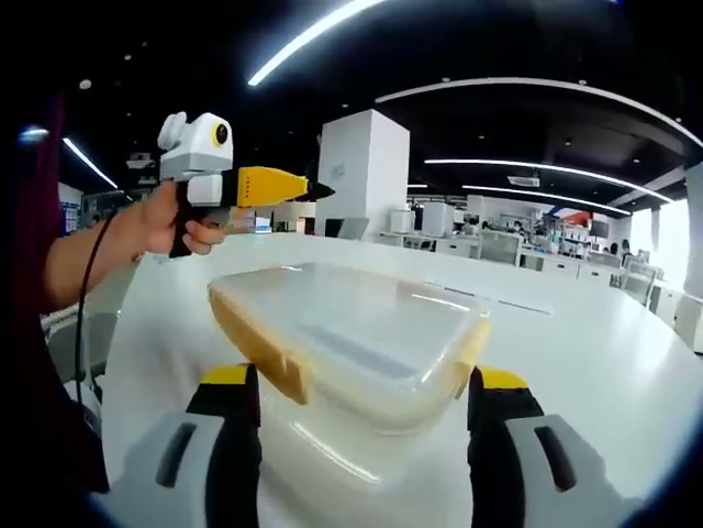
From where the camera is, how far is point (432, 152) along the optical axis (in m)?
4.466

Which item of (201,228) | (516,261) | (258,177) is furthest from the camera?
(516,261)

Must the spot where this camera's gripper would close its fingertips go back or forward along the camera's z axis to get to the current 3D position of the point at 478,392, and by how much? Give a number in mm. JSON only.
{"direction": "back", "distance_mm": 45}

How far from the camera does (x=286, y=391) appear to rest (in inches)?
3.32

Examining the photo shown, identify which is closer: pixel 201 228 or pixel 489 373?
pixel 489 373

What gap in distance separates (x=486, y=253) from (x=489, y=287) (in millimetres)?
1842

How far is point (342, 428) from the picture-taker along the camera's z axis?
5.15 inches

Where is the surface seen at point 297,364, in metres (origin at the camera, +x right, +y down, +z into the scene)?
(-0.025, 0.035, 0.078)

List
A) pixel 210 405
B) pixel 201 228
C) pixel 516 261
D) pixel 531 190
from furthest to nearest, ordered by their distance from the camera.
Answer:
pixel 531 190
pixel 516 261
pixel 201 228
pixel 210 405

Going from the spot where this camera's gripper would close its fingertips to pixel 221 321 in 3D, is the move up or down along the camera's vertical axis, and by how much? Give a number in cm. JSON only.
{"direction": "up", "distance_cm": 2.1}

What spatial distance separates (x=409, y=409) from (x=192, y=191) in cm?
18.8

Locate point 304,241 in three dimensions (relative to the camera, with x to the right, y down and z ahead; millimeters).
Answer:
(-334, -150, 1268)

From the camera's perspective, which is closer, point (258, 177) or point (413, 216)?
point (258, 177)

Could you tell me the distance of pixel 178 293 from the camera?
0.334 metres

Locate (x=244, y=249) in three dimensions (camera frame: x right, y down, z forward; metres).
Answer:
(-0.525, -0.084, 0.920)

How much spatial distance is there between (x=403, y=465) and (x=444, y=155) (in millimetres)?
5439

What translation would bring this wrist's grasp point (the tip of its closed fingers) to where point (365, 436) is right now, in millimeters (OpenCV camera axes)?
(-11, 56, -3)

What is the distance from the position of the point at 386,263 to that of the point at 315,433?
2.096 feet

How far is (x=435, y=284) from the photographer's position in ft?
1.716

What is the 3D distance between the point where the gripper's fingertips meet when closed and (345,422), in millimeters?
58

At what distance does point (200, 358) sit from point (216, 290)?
4.34 inches

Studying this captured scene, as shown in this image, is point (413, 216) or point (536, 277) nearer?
point (536, 277)

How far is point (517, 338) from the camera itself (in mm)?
259

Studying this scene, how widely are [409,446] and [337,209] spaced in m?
3.440

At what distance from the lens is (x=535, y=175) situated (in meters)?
4.366

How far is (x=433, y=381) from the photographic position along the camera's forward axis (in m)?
0.076

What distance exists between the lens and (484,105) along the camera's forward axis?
2.395 meters
